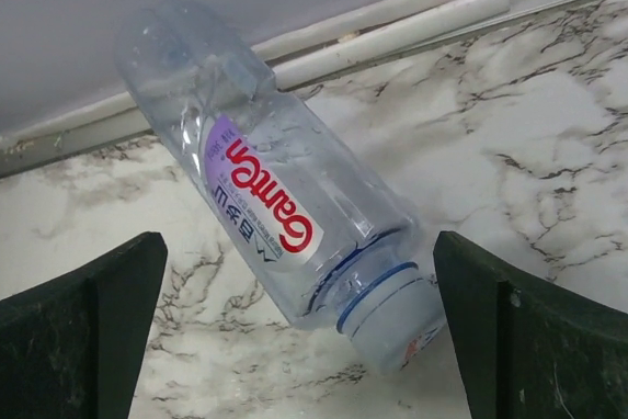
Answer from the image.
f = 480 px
Operator: Let's figure out how wide the bottle near (322, 228) is.
Robot: 49 mm
Operator: Estimate depth: the bottle near (322, 228).
Robot: 143 mm
